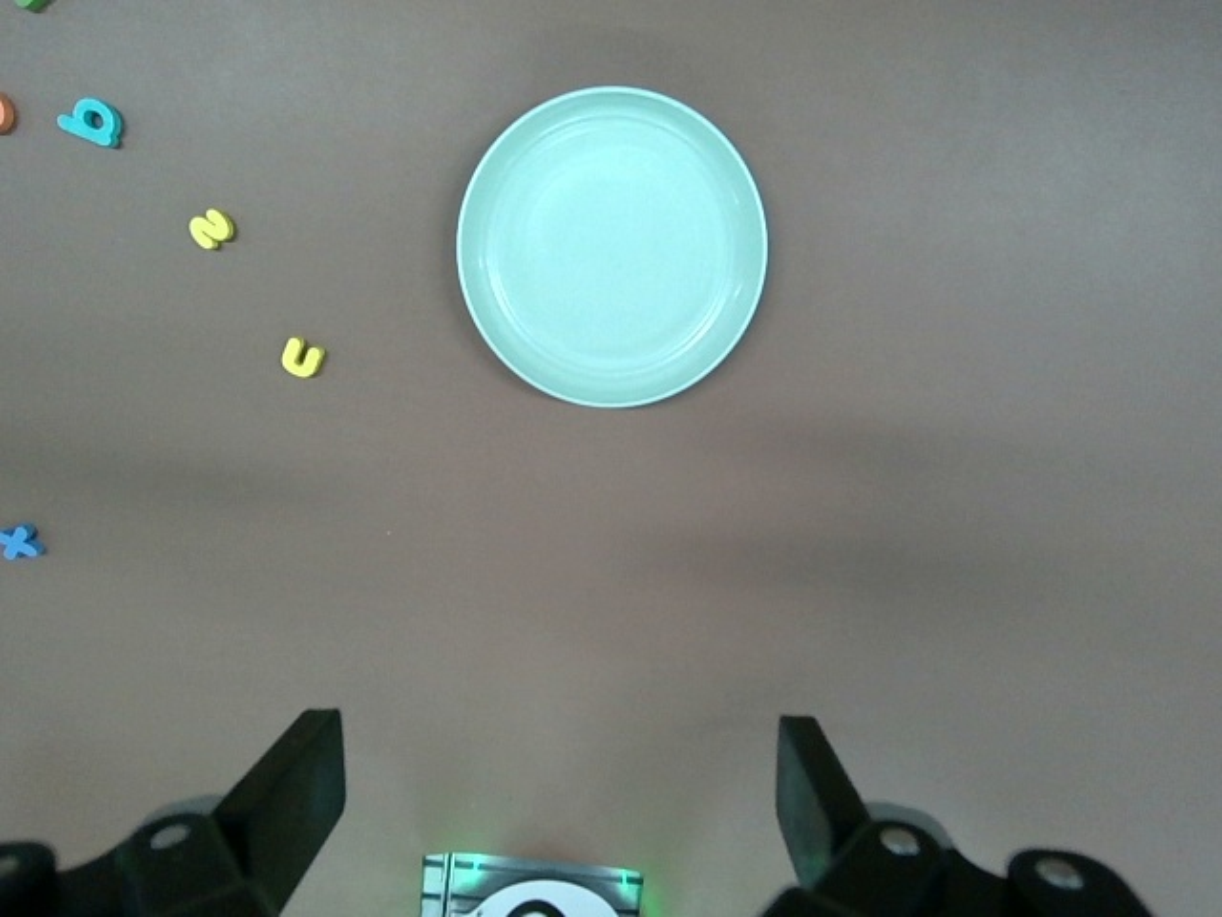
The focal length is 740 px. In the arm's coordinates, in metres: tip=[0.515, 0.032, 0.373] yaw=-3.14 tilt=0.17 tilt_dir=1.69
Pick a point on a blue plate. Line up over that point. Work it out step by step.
Blue plate: at (613, 234)
Spot straight below the gripper: (583, 401)
Error right in the image ≈ 0.022 m
Error up in the image ≈ 0.109 m
Image right, in the arm's axes = (cos(yaw), sin(yaw)) = (cos(-3.14), sin(-3.14)) = (-1.000, -0.002)
Image up, in the arm's axes = (-sin(yaw), cos(yaw)) = (0.002, -1.000)
Move = error right · image right + error up · image up = 0.022 · (-1.000, -0.002) + 0.109 · (0.002, -1.000) = (-0.022, -0.109) m
Target = tip + move = (0.515, 0.032) + (-0.022, -0.109) = (0.493, -0.077) m
Length of the move = √((-0.022)² + (-0.109)²) = 0.111 m
Lined up already (within 0.02 m)? 0.111 ≥ 0.02, so no
